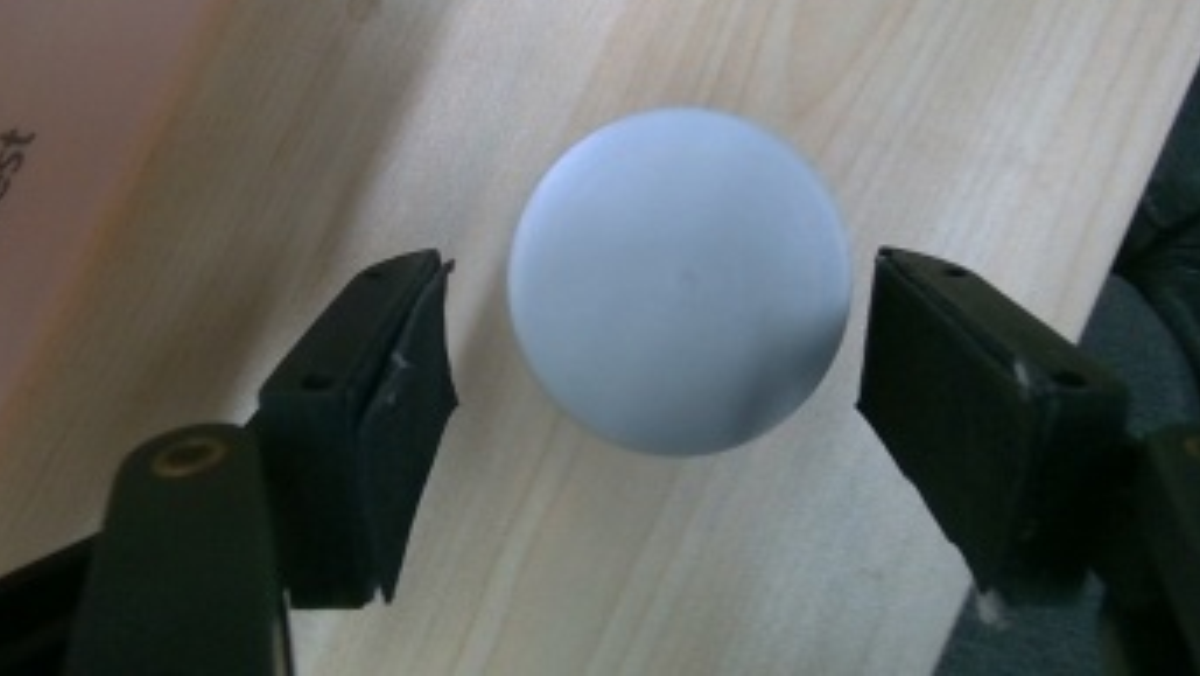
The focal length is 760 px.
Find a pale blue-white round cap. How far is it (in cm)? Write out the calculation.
Location: (680, 278)
Endpoints: (678, 110), (678, 453)
Span in pixels = 453 − 110 = 343 px
True span ≈ 4.1 cm
Depth = focal length × true span / span in pixels = 760 × 4.1 / 343 = 9.1 cm
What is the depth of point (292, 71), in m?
0.135
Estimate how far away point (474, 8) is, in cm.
13.9
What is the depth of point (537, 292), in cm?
9.0
